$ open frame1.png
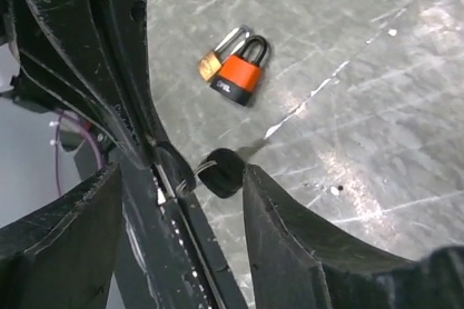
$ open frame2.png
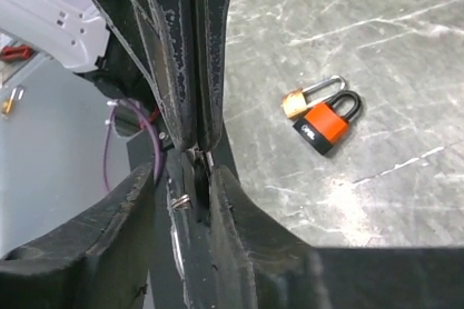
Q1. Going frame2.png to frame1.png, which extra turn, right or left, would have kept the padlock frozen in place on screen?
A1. Left.

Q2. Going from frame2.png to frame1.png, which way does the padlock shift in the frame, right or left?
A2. Left.

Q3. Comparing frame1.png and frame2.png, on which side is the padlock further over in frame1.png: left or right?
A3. Left.

